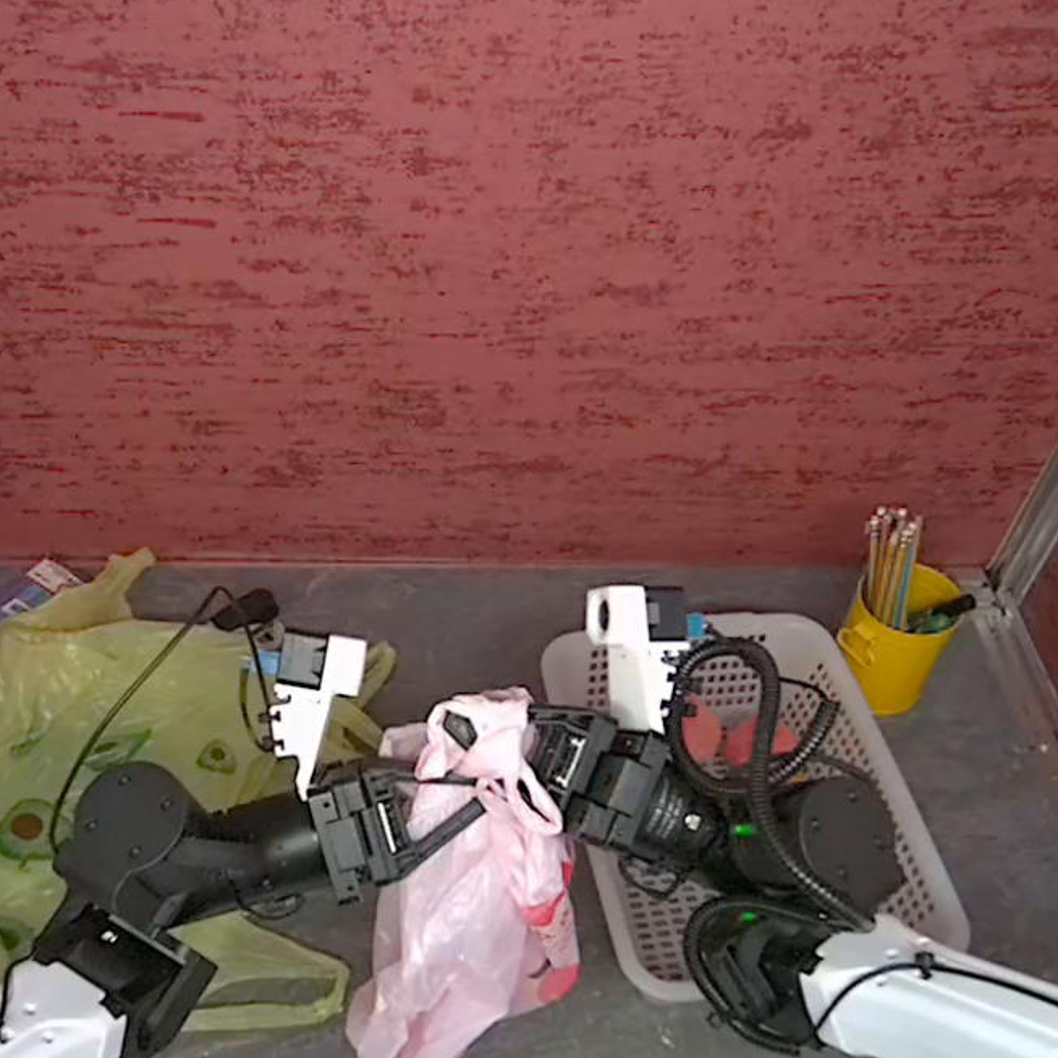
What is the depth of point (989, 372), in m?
1.091
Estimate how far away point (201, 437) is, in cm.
113.8
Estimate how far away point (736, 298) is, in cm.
101.3
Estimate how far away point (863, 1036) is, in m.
0.592
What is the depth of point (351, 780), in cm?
61.1
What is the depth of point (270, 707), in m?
0.644
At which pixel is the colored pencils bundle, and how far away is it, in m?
(893, 534), 1.022 m
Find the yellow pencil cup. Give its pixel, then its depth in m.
(900, 670), 1.084 m
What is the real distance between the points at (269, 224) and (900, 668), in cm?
68.2
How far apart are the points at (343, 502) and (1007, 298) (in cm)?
62.8
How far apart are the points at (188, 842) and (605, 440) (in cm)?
71.8
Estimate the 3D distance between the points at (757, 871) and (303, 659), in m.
0.260
